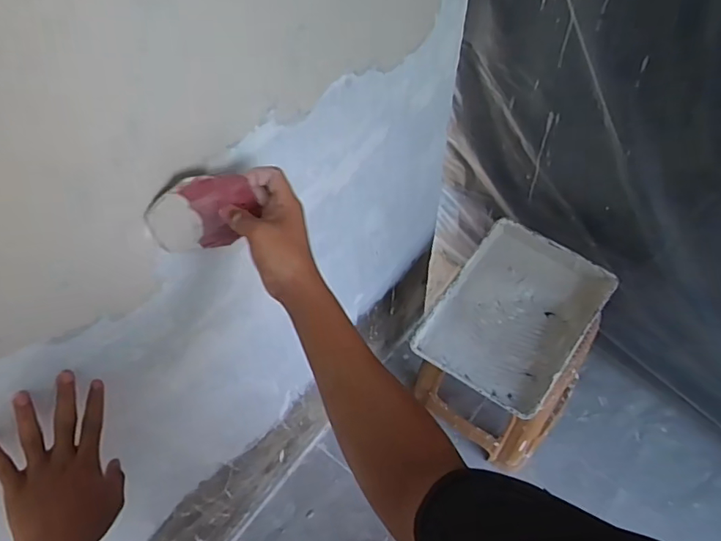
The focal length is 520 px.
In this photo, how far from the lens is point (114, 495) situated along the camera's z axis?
0.512m

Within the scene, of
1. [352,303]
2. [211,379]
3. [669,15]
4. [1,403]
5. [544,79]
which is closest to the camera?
[1,403]

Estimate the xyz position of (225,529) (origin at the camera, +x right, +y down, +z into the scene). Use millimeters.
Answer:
(-302, 583, 1161)

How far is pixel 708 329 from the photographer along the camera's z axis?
104.1cm

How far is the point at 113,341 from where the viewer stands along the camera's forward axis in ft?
1.781

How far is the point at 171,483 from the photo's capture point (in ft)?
2.763

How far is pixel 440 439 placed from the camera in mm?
437

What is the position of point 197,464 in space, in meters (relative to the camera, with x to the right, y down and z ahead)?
(-0.275, 0.329, 0.883)

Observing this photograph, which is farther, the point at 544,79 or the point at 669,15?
the point at 544,79

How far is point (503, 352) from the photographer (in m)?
1.011

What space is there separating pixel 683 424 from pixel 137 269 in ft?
4.555

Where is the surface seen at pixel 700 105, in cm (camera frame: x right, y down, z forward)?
(44.6, -21.5, 67.3)

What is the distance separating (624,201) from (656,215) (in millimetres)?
58

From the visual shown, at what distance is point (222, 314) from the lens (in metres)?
0.681

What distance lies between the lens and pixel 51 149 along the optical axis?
38.5 cm

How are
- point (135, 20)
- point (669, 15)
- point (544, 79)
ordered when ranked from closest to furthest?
point (135, 20), point (669, 15), point (544, 79)

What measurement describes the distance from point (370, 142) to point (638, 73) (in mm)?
384

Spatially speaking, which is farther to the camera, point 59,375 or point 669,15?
point 669,15

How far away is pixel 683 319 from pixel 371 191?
748 mm

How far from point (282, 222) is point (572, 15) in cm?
53.8

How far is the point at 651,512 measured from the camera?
1226mm

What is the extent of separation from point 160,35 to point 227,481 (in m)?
0.866
